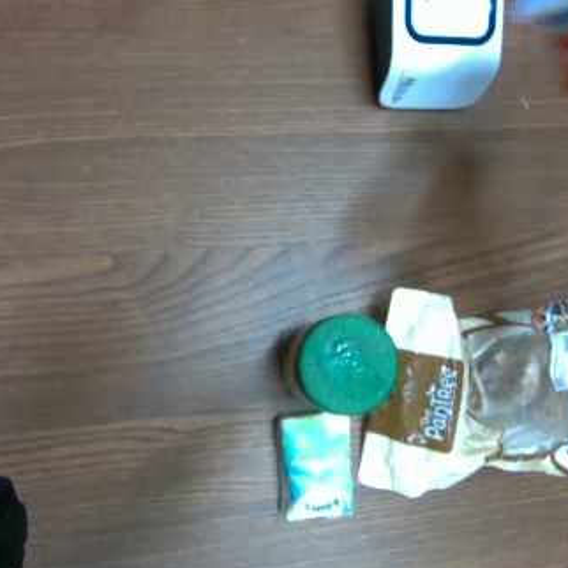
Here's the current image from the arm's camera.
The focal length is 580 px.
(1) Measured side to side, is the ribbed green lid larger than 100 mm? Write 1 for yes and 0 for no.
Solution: 0
